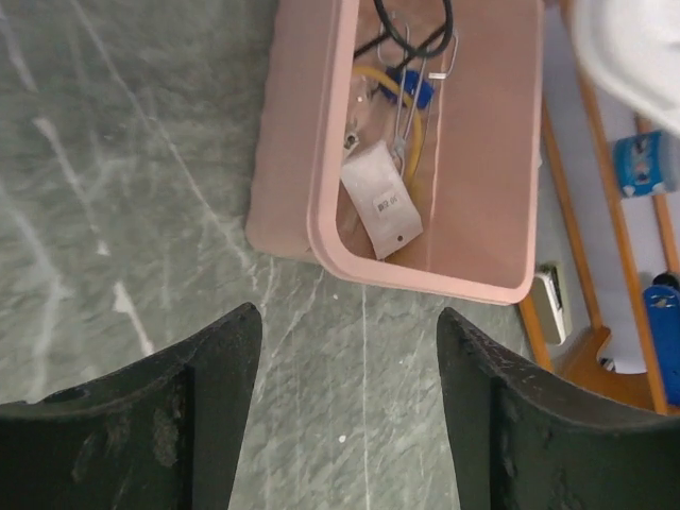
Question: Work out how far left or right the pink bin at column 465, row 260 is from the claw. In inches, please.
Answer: Right: 3.7 inches

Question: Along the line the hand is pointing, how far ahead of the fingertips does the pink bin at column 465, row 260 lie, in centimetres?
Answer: About 17.9 centimetres

